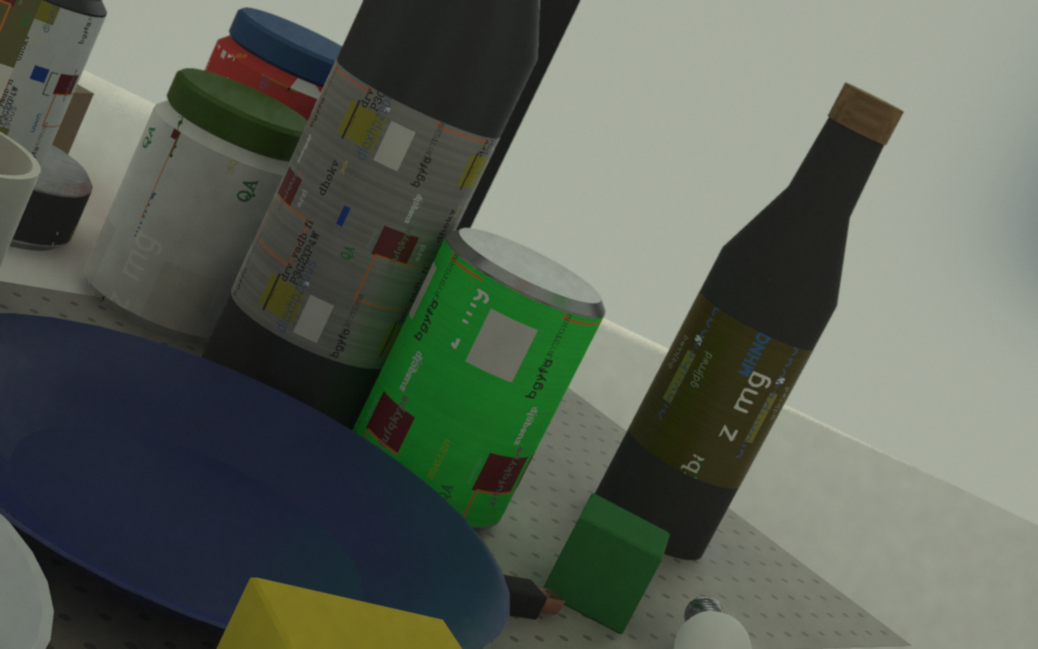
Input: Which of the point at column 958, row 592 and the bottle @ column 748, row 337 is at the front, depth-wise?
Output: The bottle @ column 748, row 337.
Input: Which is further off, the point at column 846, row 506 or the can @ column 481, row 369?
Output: The point at column 846, row 506.
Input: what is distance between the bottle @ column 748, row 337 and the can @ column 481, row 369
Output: 16cm.
